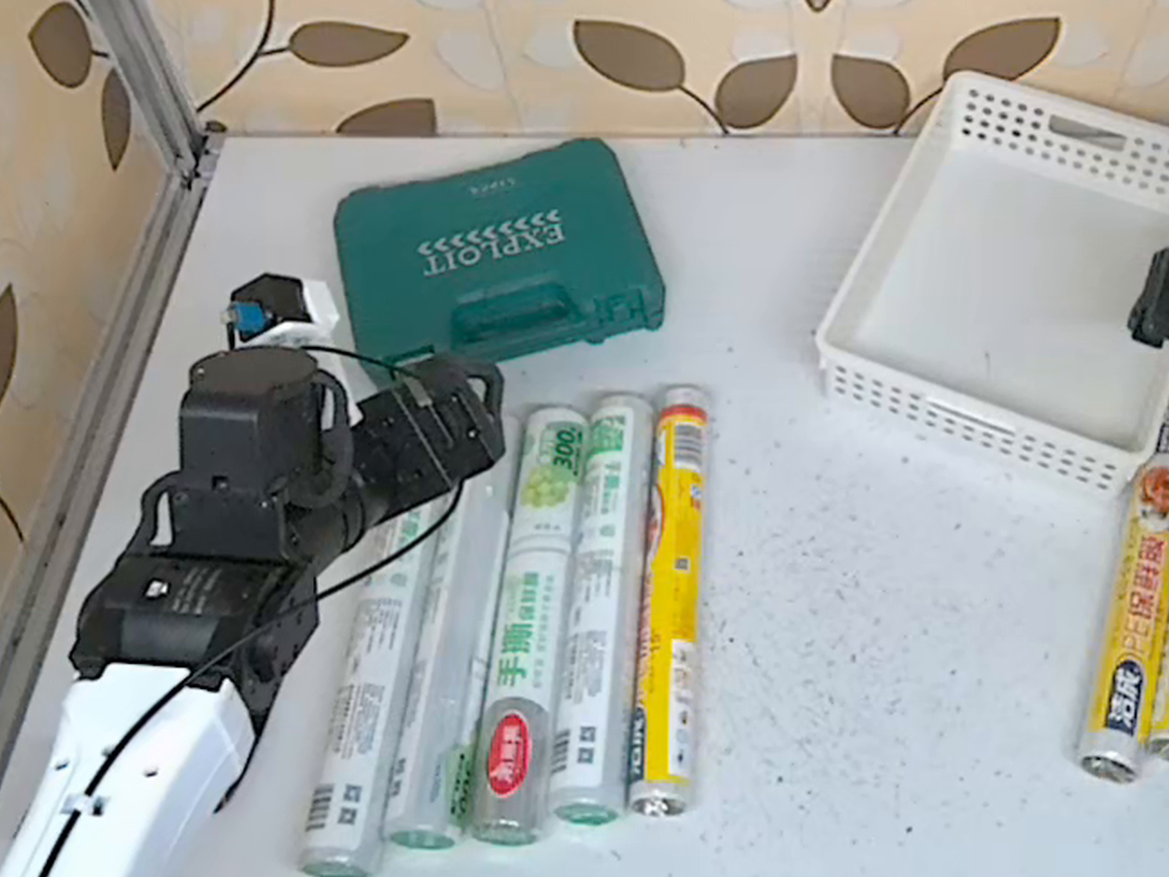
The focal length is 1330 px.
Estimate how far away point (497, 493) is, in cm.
95.7
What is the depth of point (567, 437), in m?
0.981
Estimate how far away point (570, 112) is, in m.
1.246
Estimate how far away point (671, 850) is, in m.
0.843
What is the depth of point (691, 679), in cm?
88.5
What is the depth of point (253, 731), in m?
0.544
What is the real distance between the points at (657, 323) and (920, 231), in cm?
24.7
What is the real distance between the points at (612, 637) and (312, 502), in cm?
30.3
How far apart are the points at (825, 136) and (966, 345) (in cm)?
28.4
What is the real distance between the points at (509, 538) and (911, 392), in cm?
31.1
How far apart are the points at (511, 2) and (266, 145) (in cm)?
28.8
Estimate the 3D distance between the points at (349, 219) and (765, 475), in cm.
41.6
